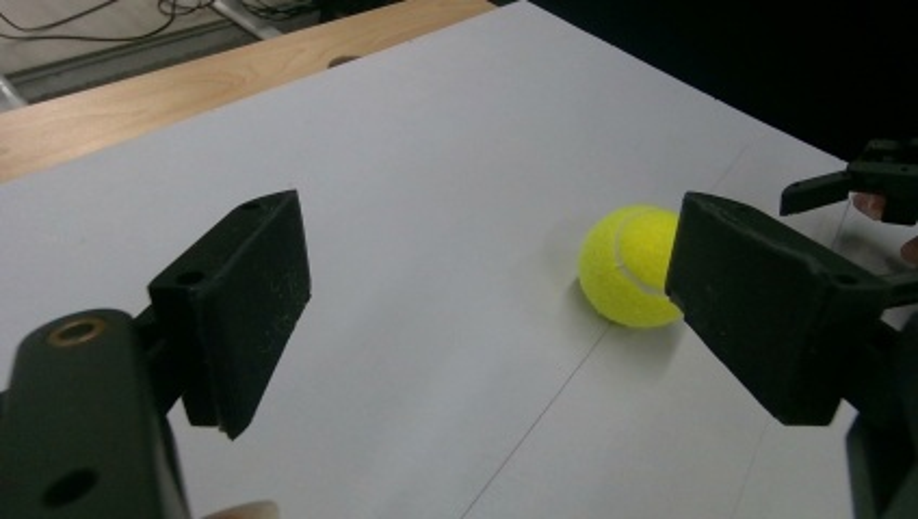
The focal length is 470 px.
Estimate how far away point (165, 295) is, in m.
0.07
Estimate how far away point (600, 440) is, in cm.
22.5
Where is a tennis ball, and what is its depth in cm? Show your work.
Position in the image: (626, 251)
Edges: (626, 206), (631, 325)
Apparent size = √((631 - 626)² + (325 - 206)²) = 119 px
True size ≈ 6.3 cm
Distance from the camera = focal length · true size / apparent size = 470 · 6.3 / 119 = 24.9 cm
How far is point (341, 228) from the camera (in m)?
0.28
